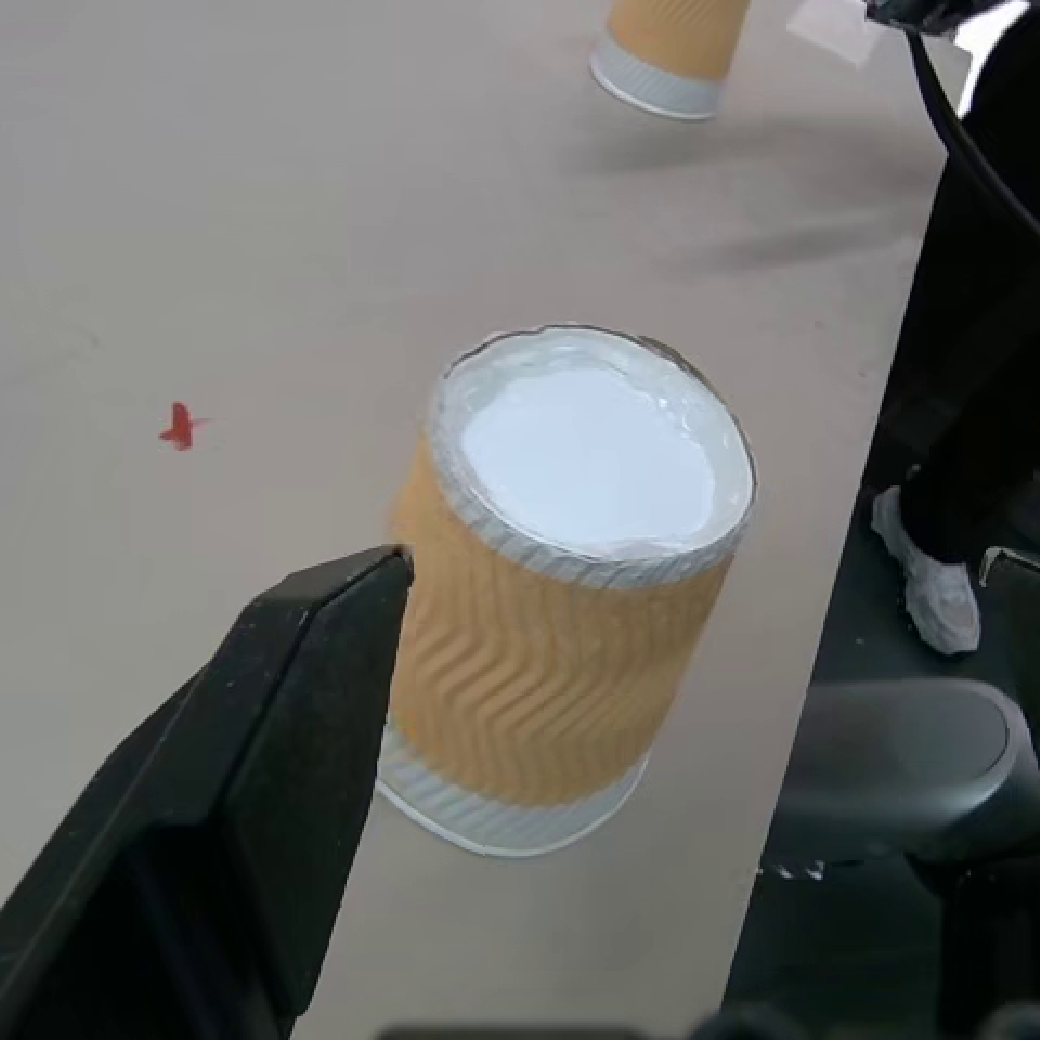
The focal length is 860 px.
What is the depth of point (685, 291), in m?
0.316
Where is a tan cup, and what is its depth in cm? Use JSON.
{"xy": [664, 53], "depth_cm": 39.6}
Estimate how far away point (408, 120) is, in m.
0.338
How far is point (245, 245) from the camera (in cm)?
26.2
